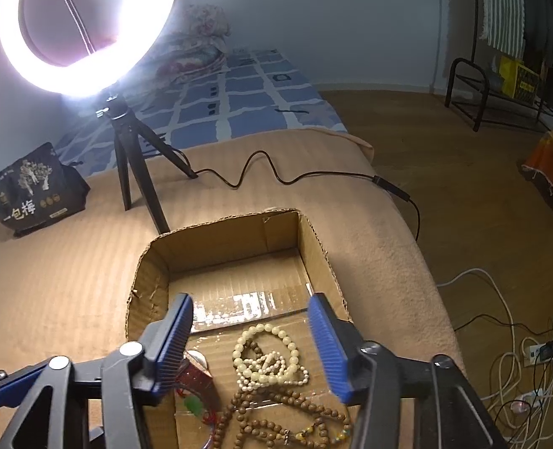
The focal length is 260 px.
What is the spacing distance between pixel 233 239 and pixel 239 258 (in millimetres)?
29

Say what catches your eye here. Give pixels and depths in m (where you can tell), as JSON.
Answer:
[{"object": "power strip", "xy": [541, 351]}, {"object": "black tripod", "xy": [139, 171], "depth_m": 0.291}, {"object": "red-strapped watch", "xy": [195, 377], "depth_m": 0.168}, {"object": "black printed bag", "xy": [33, 191], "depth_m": 0.329}, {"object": "open cardboard box", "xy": [155, 258], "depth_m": 0.251}, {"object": "green pendant", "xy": [195, 405], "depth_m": 0.183}]

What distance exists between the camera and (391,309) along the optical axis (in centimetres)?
24.4

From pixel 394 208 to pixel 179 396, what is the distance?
35.2cm

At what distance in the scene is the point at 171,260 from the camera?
26.8 cm

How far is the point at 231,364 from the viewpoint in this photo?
213mm

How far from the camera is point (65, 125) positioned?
2.600ft

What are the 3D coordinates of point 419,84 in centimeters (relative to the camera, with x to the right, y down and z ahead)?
(104.9, -99.8, 145.3)

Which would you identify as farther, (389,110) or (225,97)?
(389,110)

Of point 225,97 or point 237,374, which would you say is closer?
point 237,374

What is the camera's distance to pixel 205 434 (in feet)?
0.542

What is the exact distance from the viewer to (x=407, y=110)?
1.282 metres

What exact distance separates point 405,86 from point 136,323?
1.959m

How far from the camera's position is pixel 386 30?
117.1cm

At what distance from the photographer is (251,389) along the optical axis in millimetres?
186

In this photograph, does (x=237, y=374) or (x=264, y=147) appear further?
(x=264, y=147)

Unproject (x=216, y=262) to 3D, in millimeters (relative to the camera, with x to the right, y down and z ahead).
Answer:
(-68, 42, 284)

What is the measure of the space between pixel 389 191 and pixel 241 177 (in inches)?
9.18
